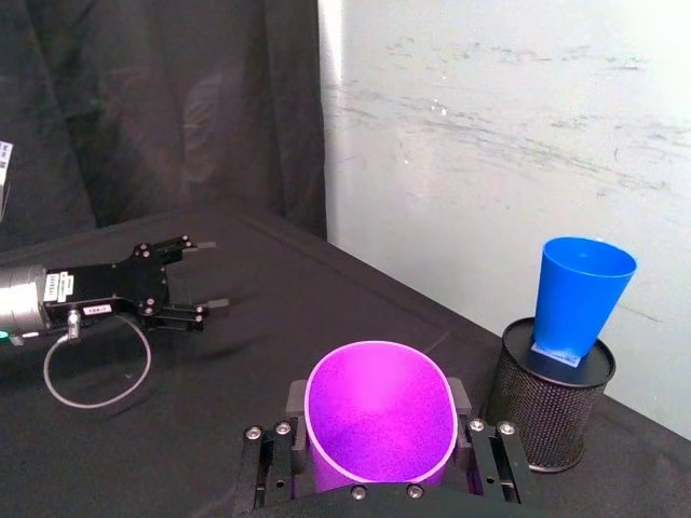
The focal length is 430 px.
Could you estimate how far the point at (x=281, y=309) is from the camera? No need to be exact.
55 centimetres
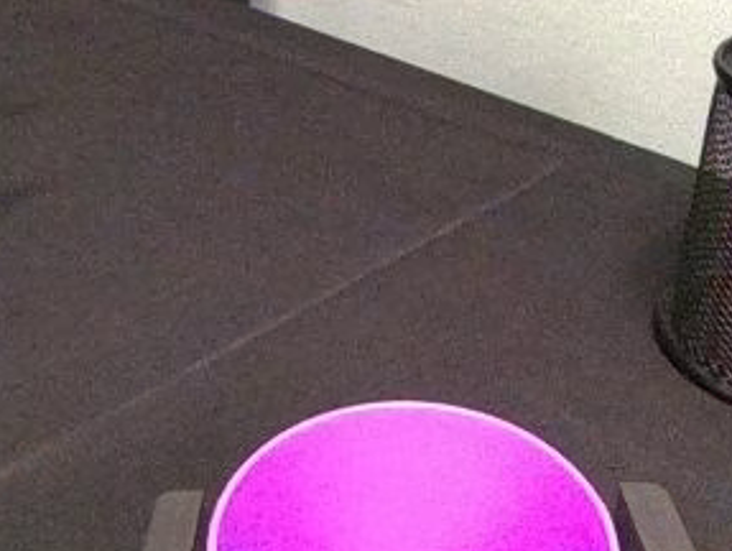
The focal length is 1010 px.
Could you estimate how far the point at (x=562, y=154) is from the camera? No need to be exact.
46 centimetres
